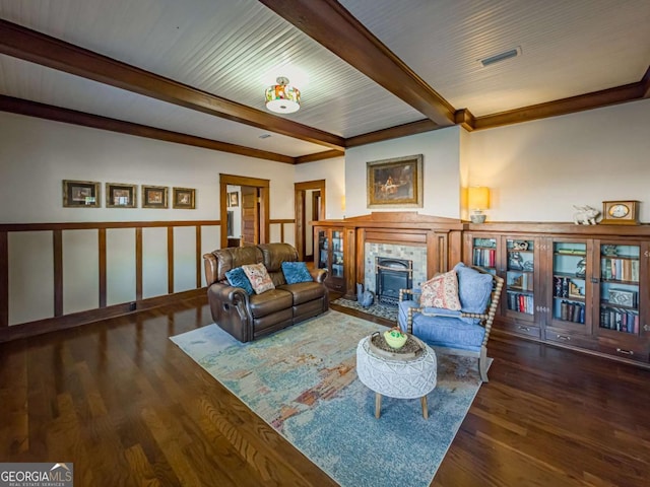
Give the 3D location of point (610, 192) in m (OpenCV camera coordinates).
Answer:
(3.29, -0.59, 3.43)

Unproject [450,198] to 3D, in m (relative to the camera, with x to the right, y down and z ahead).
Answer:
(1.78, -0.64, 4.21)

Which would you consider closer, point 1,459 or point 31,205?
point 1,459

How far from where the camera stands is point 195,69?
9.37ft

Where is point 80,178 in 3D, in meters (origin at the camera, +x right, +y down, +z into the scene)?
(-3.40, -0.91, 4.14)

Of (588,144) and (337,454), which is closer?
(337,454)

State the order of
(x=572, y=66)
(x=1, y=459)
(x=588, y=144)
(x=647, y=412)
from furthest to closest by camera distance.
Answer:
(x=588, y=144) > (x=572, y=66) > (x=647, y=412) > (x=1, y=459)

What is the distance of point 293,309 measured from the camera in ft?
12.9

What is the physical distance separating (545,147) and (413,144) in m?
1.67

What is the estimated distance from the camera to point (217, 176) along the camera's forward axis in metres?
5.72

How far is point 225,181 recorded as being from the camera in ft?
19.2

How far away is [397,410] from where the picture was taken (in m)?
2.29

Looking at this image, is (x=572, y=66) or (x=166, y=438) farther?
(x=572, y=66)

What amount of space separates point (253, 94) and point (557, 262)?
160 inches

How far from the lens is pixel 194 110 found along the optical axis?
3.69m

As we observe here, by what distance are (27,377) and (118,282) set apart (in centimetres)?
193

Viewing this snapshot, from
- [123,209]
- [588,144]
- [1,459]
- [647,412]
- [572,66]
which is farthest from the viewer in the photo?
[123,209]

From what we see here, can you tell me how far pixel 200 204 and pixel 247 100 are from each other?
2546mm

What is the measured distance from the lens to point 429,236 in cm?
434

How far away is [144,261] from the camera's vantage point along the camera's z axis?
15.8 ft

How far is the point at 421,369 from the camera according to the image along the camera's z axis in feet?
6.78

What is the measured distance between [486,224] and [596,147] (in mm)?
1463

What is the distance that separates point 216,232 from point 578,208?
5.56 meters
